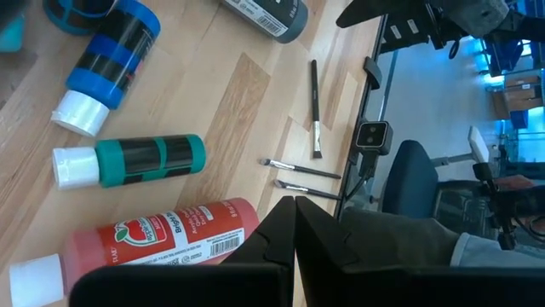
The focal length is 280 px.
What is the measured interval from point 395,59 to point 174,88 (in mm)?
2737

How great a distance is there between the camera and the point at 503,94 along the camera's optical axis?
446.8 centimetres

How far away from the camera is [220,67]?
27.7 cm

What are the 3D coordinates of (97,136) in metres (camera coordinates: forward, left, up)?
(0.203, 0.131, 0.015)

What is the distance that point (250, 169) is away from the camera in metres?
0.302

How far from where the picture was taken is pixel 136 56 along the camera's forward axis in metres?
0.194

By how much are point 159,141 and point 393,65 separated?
2724mm

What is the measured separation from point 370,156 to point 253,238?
38.3 cm

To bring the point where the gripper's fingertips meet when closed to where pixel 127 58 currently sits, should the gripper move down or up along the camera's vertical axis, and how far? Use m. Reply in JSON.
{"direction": "up", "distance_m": 0.087}

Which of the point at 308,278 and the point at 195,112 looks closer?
the point at 308,278

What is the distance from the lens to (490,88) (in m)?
5.058

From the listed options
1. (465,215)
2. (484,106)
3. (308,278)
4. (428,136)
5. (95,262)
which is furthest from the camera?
(484,106)

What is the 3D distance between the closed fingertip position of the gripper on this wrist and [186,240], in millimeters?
123

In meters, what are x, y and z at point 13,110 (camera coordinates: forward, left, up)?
(0.172, 0.164, 0.029)

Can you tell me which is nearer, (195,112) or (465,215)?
(195,112)

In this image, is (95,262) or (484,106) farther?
(484,106)

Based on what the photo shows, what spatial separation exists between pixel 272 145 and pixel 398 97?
258.3cm

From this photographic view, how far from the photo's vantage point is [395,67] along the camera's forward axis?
254.3 cm

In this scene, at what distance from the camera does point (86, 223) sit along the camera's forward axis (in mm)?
197

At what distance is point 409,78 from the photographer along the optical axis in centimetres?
274.2

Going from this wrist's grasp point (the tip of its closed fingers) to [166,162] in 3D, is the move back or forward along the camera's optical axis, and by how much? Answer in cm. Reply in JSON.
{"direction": "forward", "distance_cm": 9.6}

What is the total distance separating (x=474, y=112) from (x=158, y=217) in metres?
5.339

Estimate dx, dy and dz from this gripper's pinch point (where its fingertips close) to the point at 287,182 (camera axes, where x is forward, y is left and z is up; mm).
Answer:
(231, -6, -13)

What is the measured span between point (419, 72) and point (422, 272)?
3.379 m

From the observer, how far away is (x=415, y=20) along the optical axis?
2.231ft

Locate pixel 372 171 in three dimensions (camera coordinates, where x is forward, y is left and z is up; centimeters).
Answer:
(42.0, -15.0, -2.4)

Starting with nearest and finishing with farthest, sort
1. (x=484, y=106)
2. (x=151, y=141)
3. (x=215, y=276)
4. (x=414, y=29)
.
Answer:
(x=215, y=276) → (x=151, y=141) → (x=414, y=29) → (x=484, y=106)
